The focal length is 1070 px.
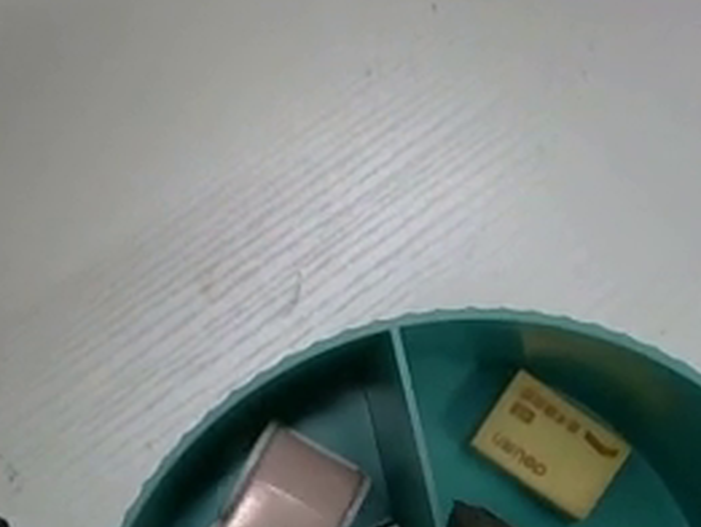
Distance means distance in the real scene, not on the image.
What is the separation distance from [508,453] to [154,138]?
0.419 ft

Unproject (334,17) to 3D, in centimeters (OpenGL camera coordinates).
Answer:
(-0.5, 6.7, -30.1)

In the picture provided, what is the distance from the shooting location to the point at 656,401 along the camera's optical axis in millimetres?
217

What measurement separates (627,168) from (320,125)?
0.08 m

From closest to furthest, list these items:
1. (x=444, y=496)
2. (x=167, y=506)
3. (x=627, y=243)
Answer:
1. (x=167, y=506)
2. (x=444, y=496)
3. (x=627, y=243)

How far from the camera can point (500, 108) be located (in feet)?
0.99

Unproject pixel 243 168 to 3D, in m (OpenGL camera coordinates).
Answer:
(-0.029, 0.025, -0.292)

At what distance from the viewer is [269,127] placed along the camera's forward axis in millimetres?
295

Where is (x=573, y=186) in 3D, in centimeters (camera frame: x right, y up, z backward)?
(6.0, 2.0, -29.9)

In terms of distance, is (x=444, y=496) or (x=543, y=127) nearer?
(x=444, y=496)

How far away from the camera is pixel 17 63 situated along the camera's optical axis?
29.2cm

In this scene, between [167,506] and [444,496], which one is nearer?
[167,506]

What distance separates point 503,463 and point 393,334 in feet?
0.22

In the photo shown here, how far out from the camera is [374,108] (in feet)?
0.98

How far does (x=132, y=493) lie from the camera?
27.5cm

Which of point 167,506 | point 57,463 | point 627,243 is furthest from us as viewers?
point 627,243

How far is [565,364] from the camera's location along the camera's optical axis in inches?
8.95

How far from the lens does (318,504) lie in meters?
0.22

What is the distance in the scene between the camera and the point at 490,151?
11.77 inches

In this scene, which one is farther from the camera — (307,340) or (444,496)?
(307,340)

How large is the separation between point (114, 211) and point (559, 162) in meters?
0.12

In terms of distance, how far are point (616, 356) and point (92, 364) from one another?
0.466 feet

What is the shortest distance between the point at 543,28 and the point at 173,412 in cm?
14.6
